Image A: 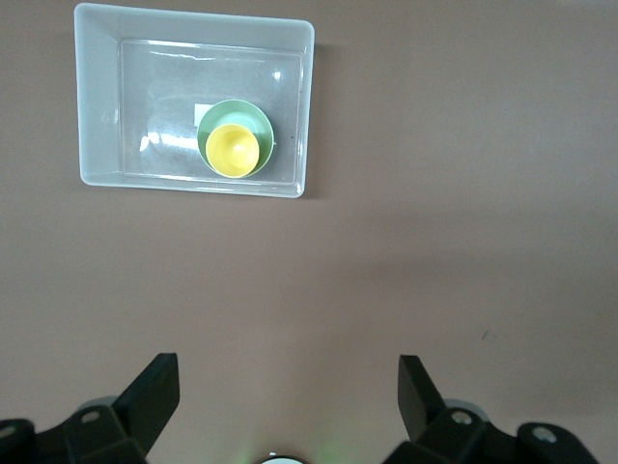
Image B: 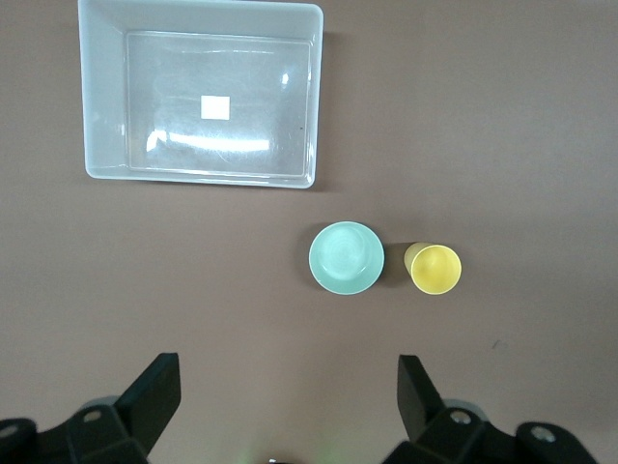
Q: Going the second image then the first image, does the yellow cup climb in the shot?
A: yes
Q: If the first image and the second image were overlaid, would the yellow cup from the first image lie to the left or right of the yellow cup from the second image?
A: left
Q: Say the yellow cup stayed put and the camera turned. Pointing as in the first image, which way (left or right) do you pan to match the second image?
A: left
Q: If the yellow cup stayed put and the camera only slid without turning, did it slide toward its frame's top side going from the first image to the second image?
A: yes
